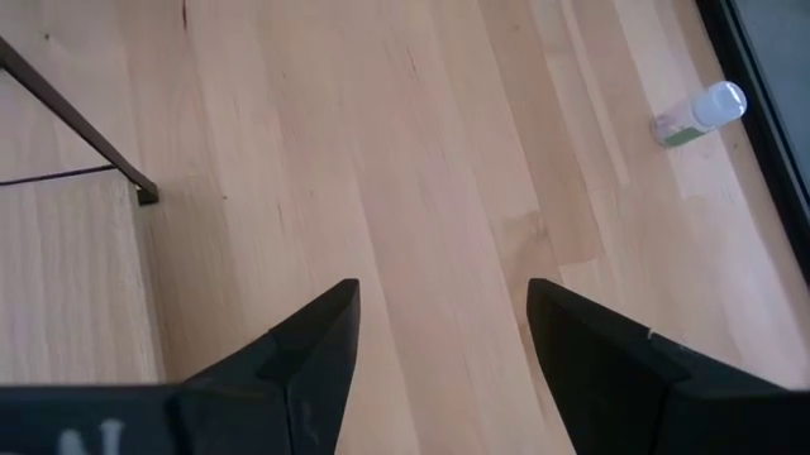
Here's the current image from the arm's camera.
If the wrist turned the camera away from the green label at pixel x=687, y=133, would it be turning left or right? left
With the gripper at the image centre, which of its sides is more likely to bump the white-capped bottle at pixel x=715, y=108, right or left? right
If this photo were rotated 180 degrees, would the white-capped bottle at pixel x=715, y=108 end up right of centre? no
